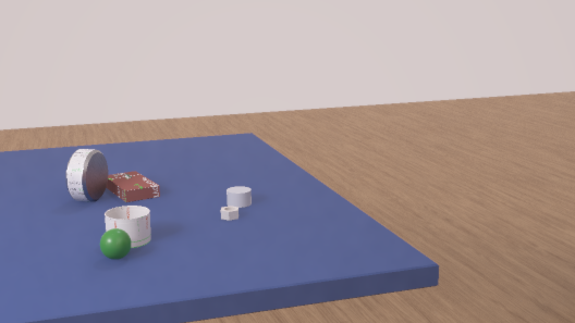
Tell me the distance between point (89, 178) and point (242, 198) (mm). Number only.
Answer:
245
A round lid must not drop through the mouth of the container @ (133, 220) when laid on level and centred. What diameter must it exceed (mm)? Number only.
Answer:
58
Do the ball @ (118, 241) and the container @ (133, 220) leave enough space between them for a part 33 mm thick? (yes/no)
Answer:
No
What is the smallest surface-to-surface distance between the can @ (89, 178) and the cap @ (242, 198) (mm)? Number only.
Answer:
210
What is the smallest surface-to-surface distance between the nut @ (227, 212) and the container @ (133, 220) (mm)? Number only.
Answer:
120
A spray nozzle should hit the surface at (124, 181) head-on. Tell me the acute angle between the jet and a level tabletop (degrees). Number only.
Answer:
89
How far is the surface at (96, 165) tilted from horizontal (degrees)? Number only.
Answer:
90
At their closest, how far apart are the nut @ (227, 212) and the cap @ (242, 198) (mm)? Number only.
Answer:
33
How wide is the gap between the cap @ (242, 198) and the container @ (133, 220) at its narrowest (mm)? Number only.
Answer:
169
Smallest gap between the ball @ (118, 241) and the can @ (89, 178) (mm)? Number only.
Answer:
214
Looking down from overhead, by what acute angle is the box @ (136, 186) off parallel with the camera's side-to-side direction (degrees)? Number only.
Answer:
58
